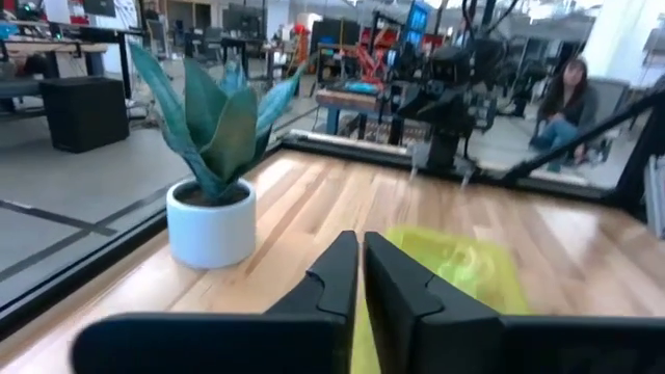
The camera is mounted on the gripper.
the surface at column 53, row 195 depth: 226.7 centimeters
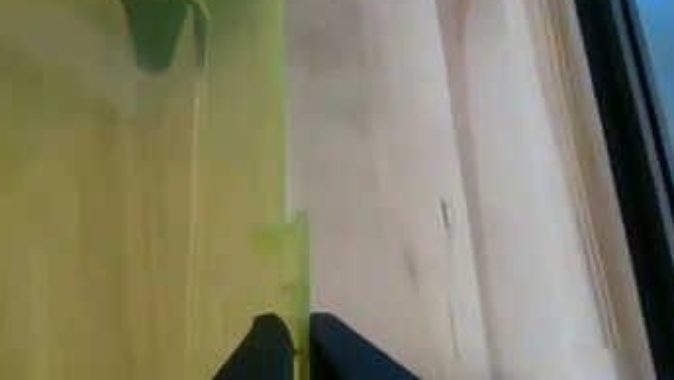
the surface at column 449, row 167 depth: 30.2 centimeters
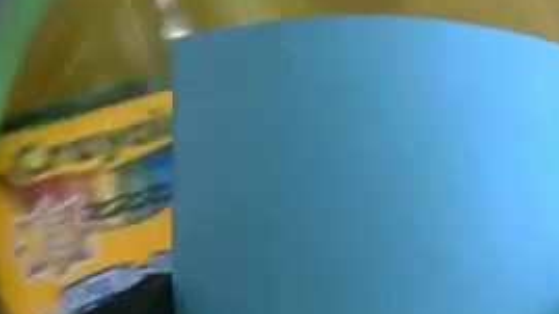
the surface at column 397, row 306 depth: 8.0 centimeters
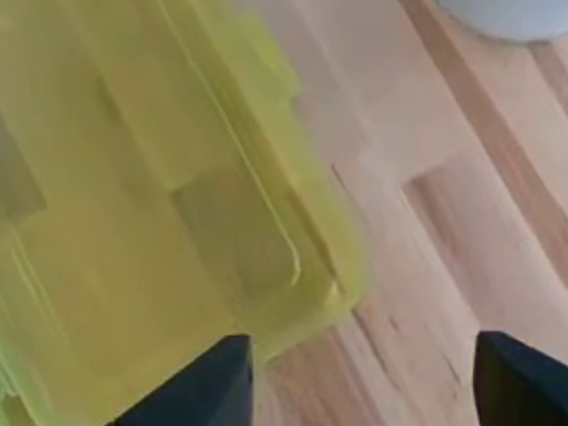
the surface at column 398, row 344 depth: 28.9 centimeters
